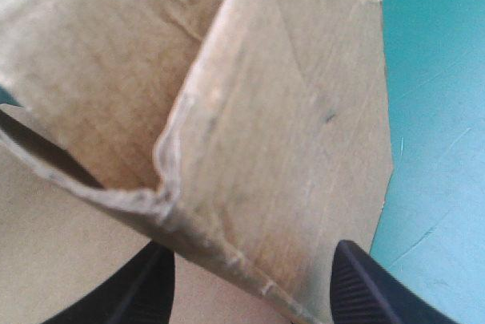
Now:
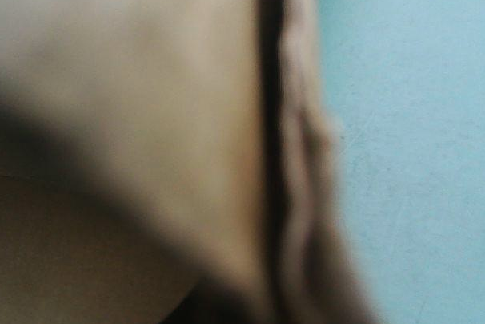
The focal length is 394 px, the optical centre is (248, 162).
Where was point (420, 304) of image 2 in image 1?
[444, 210]
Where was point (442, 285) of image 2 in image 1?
[472, 200]
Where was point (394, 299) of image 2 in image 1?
[421, 202]
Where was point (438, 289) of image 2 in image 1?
[467, 202]
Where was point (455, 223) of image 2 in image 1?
out of view
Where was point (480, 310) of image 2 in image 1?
out of view
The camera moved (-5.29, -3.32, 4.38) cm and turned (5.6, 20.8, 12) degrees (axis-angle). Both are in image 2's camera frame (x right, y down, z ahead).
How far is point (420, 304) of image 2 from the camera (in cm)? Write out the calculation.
In image 1: (444, 210)
Lens distortion: small
Without the rotation = (444, 210) rotated by (-5.6, -20.8, -12) degrees = (298, 219)
Parallax in x = 298 - 420 = -122 px
Pixels from centre = 298 - 248 = 50 px
Depth = (focal length × move right - pixels from centre × move ahead) / parallax = (394 × (-5.29) - 50 × 4.38) / (-122) = (-2084.26 - 219) / (-122) = -2303.26 / (-122) = 18.9 cm
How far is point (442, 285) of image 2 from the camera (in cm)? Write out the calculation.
In image 1: (472, 200)
Lens distortion: small
Without the rotation = (472, 200) rotated by (-5.6, -20.8, -12) degrees = (317, 204)
Parallax in x = 317 - 442 = -125 px
Pixels from centre = 317 - 248 = 69 px
Depth = (focal length × move right - pixels from centre × move ahead) / parallax = (394 × (-5.29) - 69 × 4.38) / (-125) = (-2084.26 - 302.22) / (-125) = -2386.48 / (-125) = 19.1 cm
